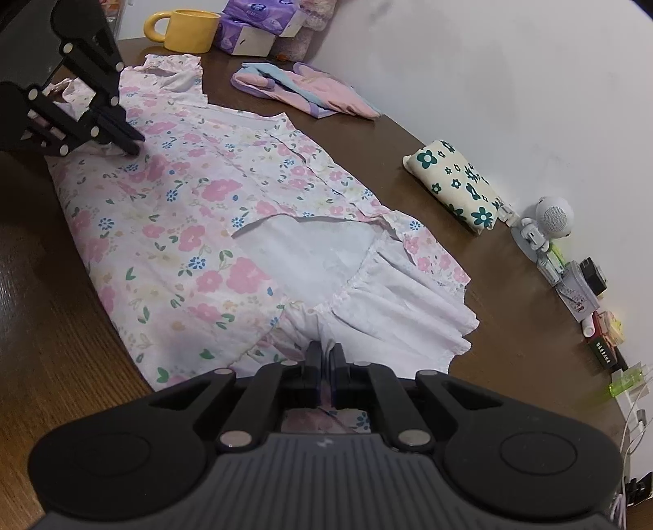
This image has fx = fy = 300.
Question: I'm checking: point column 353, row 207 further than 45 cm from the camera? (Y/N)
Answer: N

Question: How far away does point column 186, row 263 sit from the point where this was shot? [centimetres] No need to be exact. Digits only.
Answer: 17

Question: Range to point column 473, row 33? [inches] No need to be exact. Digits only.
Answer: 16

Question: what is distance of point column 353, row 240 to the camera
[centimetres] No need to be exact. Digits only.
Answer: 25

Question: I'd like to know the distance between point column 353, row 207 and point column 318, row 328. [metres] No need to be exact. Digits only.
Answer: 0.16

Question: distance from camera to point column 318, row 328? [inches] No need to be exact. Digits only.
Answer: 6

